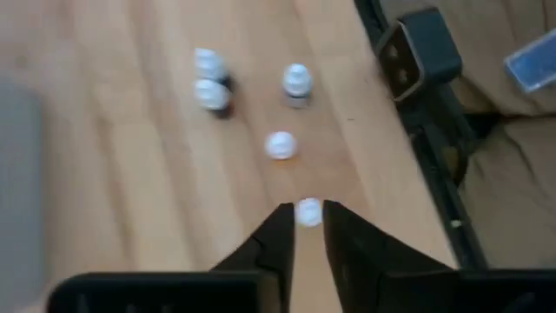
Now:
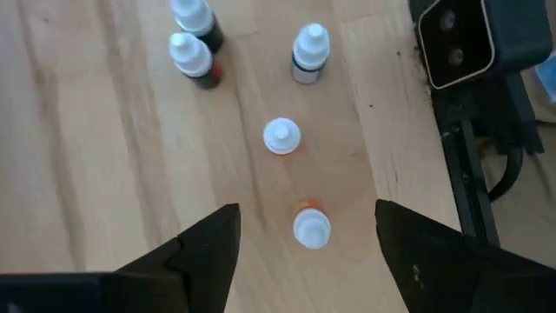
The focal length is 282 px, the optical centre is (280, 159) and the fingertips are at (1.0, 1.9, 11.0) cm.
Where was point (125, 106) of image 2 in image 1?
[163, 137]
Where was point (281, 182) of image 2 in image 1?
[284, 182]
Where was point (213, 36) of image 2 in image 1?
[228, 80]
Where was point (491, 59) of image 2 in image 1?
[420, 76]
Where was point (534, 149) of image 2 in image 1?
[470, 136]
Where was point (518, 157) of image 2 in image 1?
[462, 146]
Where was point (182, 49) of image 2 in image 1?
[206, 91]
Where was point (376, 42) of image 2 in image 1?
[347, 72]
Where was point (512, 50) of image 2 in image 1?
[435, 68]
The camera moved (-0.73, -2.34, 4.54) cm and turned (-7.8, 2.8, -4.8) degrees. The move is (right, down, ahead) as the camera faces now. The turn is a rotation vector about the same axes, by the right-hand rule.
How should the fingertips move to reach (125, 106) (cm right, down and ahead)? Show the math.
Same point in image 1: (163, 137)
Lens distortion: small
Without the rotation = (163, 137) rotated by (7.8, -2.8, 4.8) degrees = (148, 86)
Disparity in x = 148 - 125 = 23 px
Pixels from centre = 148 - 280 = -132 px
Depth = (focal length * move right - pixels from centre * move ahead) / disparity = (282 * (-0.73) - (-132) * 4.54) / 23 = (-205.86 - (-599.28)) / 23 = 393.42 / 23 = 17.1 cm
Right of the camera = (x - centre x) * depth / focal length = (125 - 280) * 17.1 / 282 = -9.4 cm
Down from the camera = (y - centre y) * depth / focal length = (106 - 159) * 17.1 / 282 = -3.2 cm
From the fingertips = (right, down, depth) - fingertips = (-9.4, -3.2, 17.1) - (1.0, 1.9, 11.0) = (-10.4, -5.1, 6.1) cm
Would the fingertips close on that exact spot? no
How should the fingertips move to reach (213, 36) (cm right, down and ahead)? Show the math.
Same point in image 1: (228, 80)
Lens distortion: small
Without the rotation = (228, 80) rotated by (7.8, -2.8, 4.8) degrees = (219, 31)
Disparity in x = 219 - 213 = 6 px, too small to triangulate
Estimated depth: about 15.1 cm
Right of the camera = (x - centre x) * depth / focal length = (213 - 280) * 15.1 / 282 = -3.6 cm
Down from the camera = (y - centre y) * depth / focal length = (36 - 159) * 15.1 / 282 = -6.6 cm
From the fingertips = (right, down, depth) - fingertips = (-3.6, -6.6, 15.1) - (1.0, 1.9, 11.0) = (-4.6, -8.5, 4.1) cm
Would the fingertips close on that exact spot? no
